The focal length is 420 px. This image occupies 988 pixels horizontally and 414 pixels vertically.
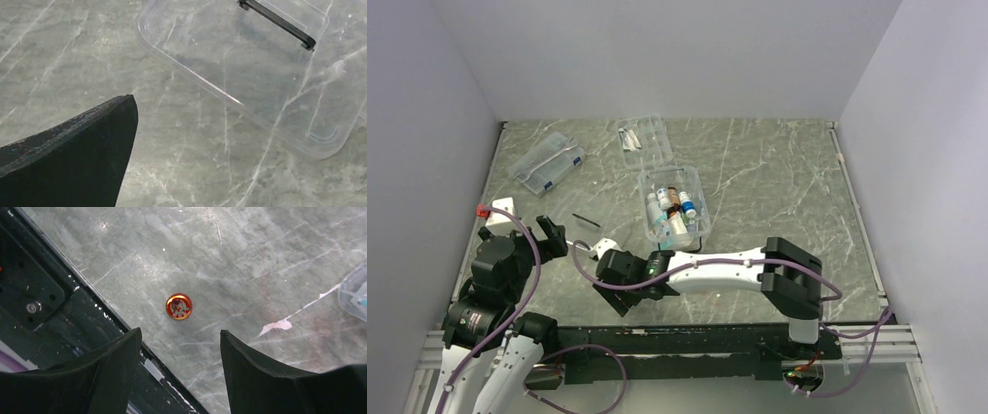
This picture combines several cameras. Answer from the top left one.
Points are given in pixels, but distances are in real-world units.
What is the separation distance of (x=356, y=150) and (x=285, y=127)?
0.070 meters

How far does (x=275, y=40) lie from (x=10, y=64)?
9.22 inches

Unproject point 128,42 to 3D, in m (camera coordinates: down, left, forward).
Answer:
(-0.056, 0.048, 0.394)

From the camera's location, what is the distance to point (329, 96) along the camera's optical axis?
38.4 cm

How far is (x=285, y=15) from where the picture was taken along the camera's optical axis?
0.399 metres

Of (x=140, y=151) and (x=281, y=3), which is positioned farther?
(x=281, y=3)

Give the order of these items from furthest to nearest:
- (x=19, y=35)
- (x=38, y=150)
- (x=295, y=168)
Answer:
(x=19, y=35) → (x=295, y=168) → (x=38, y=150)

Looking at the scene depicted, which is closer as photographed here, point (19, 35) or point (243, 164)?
point (243, 164)

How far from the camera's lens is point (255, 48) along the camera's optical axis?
1.296ft

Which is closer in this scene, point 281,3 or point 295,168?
point 295,168

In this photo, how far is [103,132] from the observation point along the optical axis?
130mm

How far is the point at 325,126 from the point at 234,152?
0.291 feet

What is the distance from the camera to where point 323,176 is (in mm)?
366

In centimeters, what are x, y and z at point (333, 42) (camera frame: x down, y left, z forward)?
(-6.1, -15.0, 39.8)

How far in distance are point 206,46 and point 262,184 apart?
135 mm

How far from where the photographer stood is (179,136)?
14.71 inches

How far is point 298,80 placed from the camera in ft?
1.271

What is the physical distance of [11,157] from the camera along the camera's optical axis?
0.101 meters

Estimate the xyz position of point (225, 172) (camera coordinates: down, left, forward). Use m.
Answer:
(0.059, -0.037, 0.366)

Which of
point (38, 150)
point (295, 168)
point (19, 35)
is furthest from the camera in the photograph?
point (19, 35)

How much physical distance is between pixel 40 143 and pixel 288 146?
294 millimetres

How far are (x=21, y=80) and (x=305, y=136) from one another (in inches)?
9.76

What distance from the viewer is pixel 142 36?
394mm
